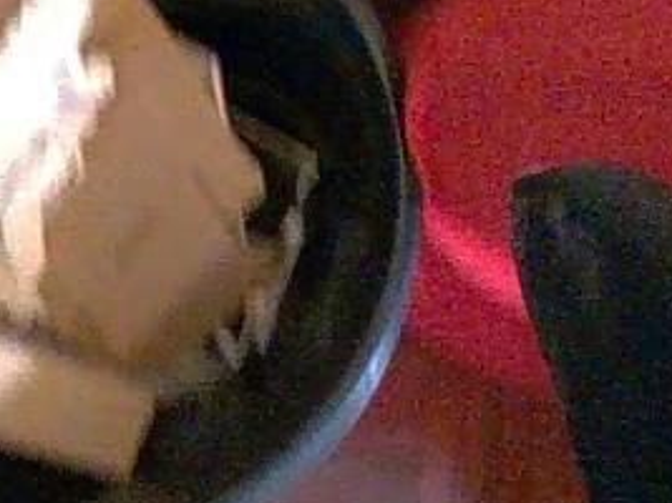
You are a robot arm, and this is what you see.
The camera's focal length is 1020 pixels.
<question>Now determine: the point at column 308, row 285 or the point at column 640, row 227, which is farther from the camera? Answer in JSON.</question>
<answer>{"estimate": "point at column 308, row 285"}</answer>
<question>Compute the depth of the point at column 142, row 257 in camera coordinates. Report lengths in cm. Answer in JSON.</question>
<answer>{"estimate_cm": 46.5}</answer>
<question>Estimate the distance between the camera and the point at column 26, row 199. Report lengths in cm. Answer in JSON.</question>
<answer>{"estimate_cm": 43.3}</answer>
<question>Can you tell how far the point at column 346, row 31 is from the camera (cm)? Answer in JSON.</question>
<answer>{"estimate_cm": 42.1}</answer>
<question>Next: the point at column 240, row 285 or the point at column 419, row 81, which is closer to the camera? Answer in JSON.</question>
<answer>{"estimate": "point at column 419, row 81"}</answer>
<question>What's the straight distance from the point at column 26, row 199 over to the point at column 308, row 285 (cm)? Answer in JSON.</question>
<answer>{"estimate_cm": 13.6}</answer>
